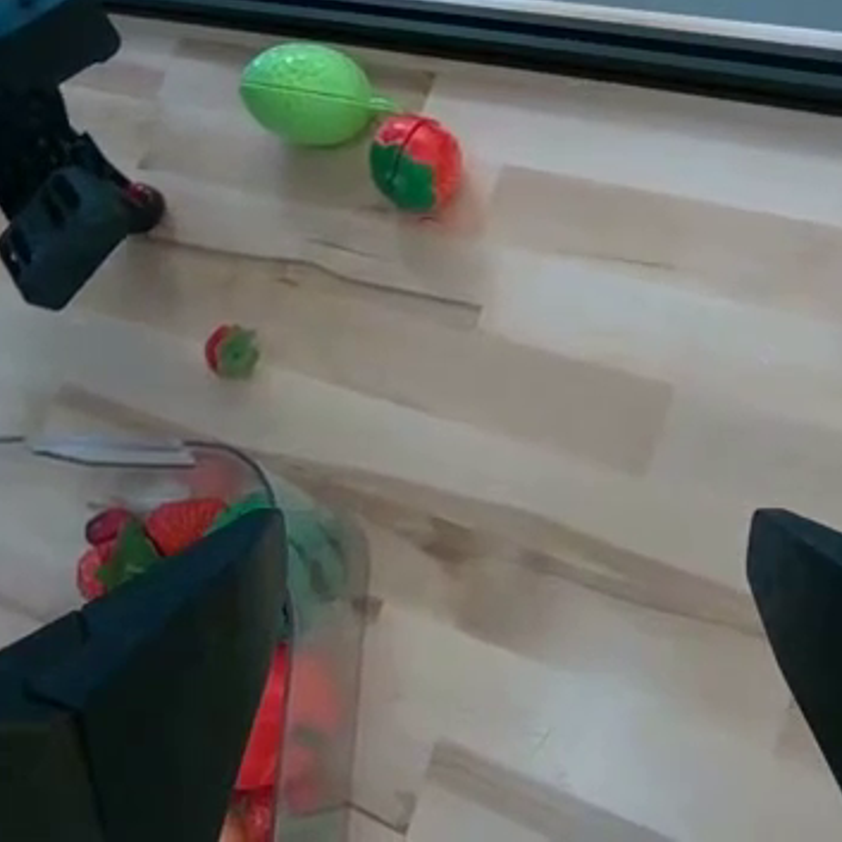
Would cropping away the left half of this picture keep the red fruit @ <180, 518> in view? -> no
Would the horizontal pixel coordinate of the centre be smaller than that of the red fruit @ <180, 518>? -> no
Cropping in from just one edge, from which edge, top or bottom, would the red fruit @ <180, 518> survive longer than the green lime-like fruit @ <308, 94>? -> top
